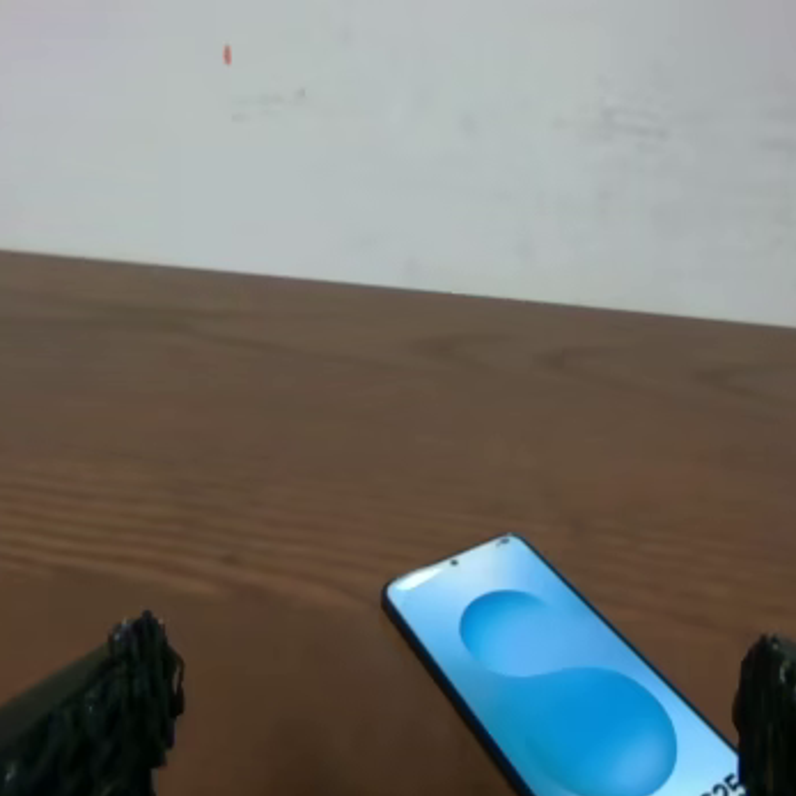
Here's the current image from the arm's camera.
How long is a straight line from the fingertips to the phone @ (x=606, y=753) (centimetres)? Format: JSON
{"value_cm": 19.3}

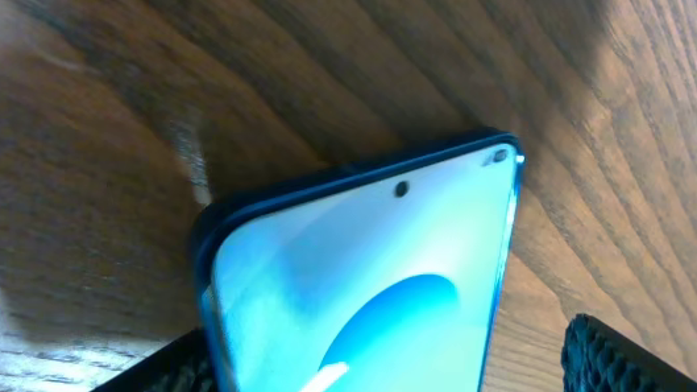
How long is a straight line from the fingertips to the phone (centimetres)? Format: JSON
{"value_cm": 2.4}

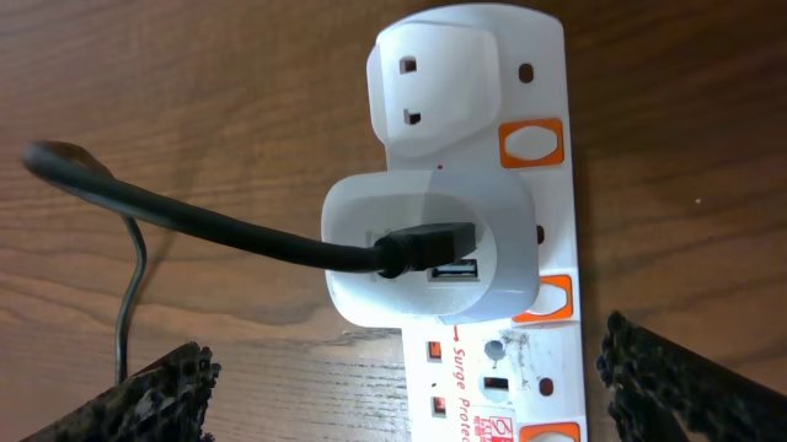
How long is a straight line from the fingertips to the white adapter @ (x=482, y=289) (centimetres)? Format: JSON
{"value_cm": 3.3}

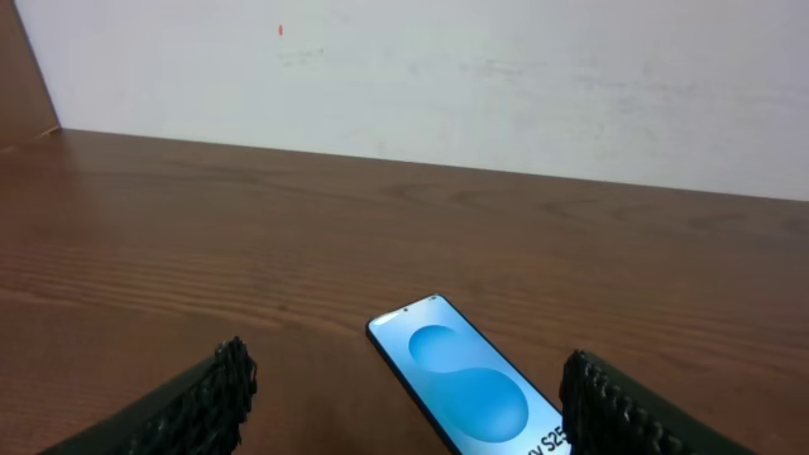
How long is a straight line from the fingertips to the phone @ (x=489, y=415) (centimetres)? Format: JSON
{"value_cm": 19.3}

